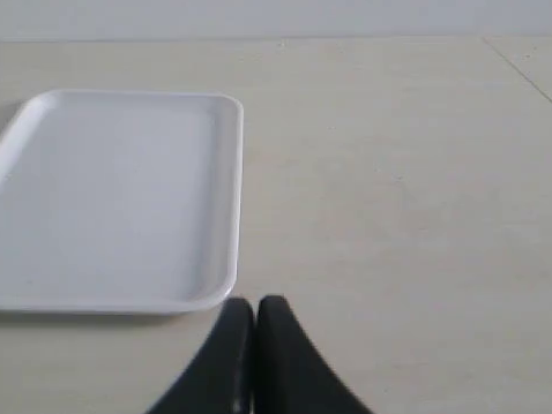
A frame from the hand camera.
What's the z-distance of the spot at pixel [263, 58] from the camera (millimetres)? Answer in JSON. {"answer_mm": 620}
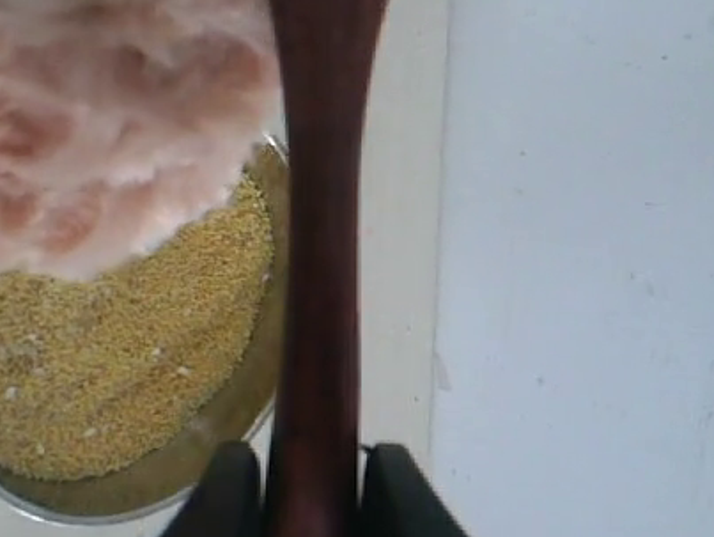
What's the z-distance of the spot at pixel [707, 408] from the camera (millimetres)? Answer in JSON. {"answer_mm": 402}
